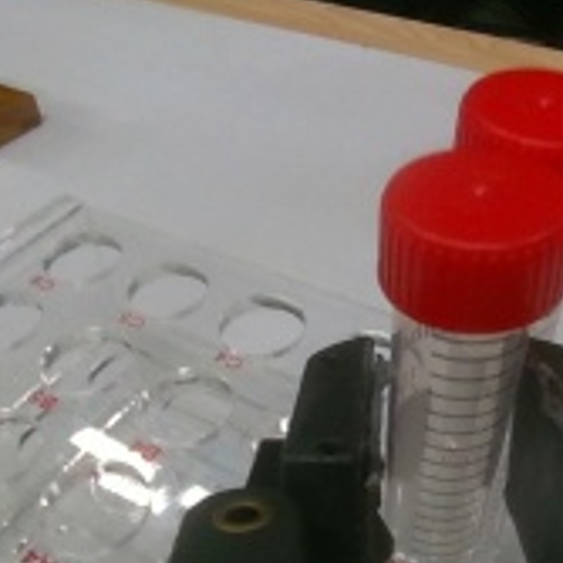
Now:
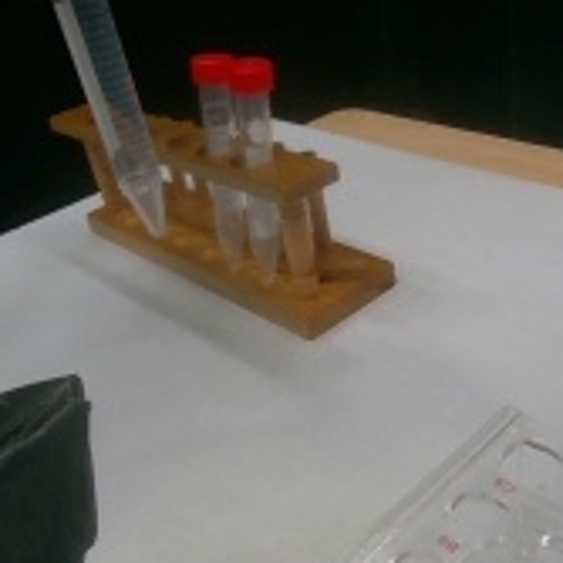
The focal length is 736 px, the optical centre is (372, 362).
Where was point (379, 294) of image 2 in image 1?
[20, 134]
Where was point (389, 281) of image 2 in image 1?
[32, 118]
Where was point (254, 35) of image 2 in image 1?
out of view
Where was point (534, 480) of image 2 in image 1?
[83, 275]
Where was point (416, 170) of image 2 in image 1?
[85, 3]
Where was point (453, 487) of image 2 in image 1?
out of view
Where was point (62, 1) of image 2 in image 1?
out of view
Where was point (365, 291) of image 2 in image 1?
out of view
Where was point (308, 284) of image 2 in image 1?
out of view
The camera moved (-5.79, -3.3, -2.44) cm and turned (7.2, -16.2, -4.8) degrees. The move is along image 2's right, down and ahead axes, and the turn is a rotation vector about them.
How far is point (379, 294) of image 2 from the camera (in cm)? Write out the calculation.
Same point in image 1: (20, 134)
Lens distortion: small
Corrected for the turn = (20, 134) rotated by (-7.2, 16.2, 4.8) degrees = (271, 230)
Shift in x = 271 - 379 = -108 px
Pixels from centre = 271 - 372 = -101 px
Depth = (focal length × move right - pixels from centre × move ahead) / shift = (736 × (-5.79) - (-101) × (-2.44)) / (-108) = (-4261.44 - 246.44) / (-108) = -4507.88 / (-108) = 41.7 cm
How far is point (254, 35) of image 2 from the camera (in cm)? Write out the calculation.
Same point in image 1: out of view, so can't triangulate
Depth ≈ 139.7 cm
